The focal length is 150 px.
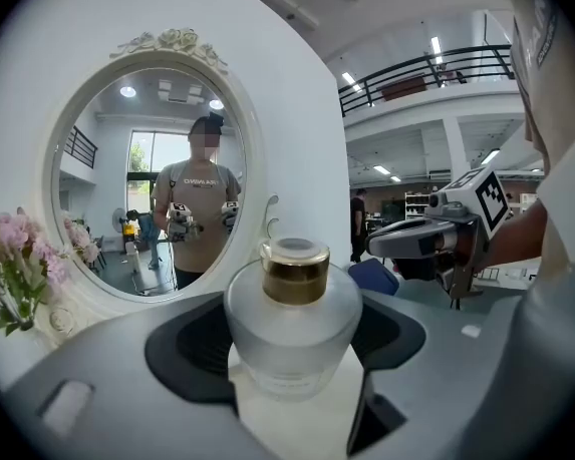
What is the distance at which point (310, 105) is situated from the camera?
0.549 meters

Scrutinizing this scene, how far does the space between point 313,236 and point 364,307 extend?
1.766ft

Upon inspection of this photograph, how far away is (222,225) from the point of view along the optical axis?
1.135 ft

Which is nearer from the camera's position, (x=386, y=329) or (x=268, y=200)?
(x=386, y=329)

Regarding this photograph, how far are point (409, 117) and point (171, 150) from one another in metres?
3.070

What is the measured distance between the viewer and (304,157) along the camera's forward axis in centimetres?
54.4

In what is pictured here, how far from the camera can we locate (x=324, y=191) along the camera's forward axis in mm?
647

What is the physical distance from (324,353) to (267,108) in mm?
581

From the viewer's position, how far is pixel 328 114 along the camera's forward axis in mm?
650

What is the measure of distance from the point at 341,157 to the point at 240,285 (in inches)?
33.51

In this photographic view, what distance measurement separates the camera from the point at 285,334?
0.220ft

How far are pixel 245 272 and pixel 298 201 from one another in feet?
1.515

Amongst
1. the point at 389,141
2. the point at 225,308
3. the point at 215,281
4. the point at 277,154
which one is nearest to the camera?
the point at 225,308

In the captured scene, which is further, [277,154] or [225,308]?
[277,154]

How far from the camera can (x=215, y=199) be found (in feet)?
1.120

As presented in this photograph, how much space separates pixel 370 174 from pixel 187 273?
4992 millimetres

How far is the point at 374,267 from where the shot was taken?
33.21 inches

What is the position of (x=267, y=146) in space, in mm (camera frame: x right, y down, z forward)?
(-63, -258, 428)

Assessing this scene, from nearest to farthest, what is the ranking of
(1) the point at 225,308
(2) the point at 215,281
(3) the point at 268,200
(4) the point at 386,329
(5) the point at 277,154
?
1. (4) the point at 386,329
2. (1) the point at 225,308
3. (2) the point at 215,281
4. (3) the point at 268,200
5. (5) the point at 277,154

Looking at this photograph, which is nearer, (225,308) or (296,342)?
(296,342)

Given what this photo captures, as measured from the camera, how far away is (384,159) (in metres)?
3.501

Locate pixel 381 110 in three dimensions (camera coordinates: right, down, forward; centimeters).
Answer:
(160.2, -199.8, 187.3)

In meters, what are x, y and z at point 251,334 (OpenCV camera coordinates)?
(-0.019, 0.055, 0.070)
